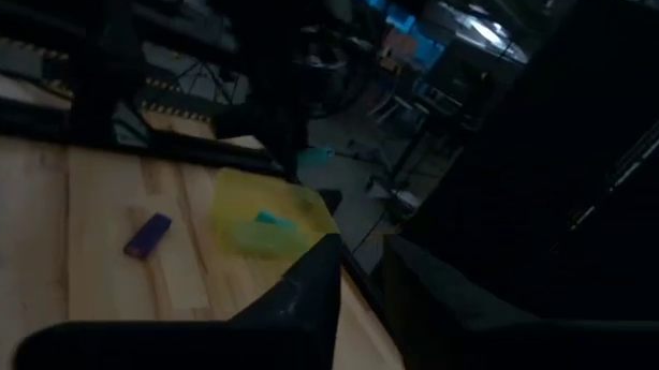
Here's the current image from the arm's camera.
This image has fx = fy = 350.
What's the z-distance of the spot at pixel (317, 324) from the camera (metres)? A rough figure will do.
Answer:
Approximately 0.07 m
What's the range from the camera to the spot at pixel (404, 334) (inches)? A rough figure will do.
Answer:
Approximately 4 in
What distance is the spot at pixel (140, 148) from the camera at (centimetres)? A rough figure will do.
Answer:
Approximately 57 cm
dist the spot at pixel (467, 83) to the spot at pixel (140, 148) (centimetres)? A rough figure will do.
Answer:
Approximately 269 cm
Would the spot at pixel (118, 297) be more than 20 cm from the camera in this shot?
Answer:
Yes
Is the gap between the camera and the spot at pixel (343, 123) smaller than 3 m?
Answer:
No
